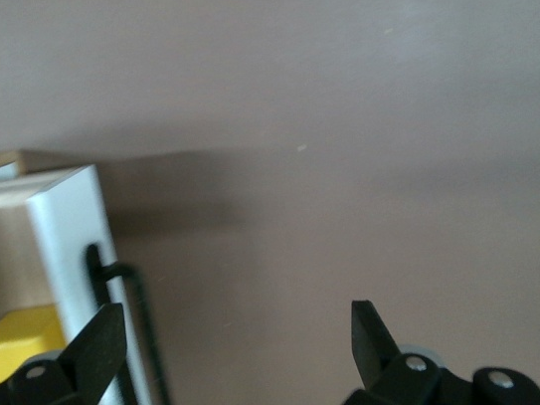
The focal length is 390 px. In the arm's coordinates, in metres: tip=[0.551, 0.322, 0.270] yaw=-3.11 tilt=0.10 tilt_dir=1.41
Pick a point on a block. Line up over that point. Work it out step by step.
Block: pixel (14, 350)
Where the gripper would land: (256, 167)
Gap right in the picture ≈ -0.176 m
Gap up in the picture ≈ -0.097 m
Picture right, in the arm's axes = (cos(yaw), sin(yaw)) = (cos(-3.11), sin(-3.11)) = (-1.000, -0.032)
Picture up, in the arm's axes = (-sin(yaw), cos(yaw)) = (0.032, -1.000)
Move = gap right × picture right + gap up × picture up = -0.176 × (-1.000, -0.032) + (-0.097) × (0.032, -1.000) = (0.173, 0.103) m
Goal = tip + move = (0.551, 0.322) + (0.173, 0.103) = (0.724, 0.425) m
Distance to move = √(0.173² + 0.103²) = 0.201 m
Lined up before moving (within 0.02 m)? 0.201 ≥ 0.02, so no
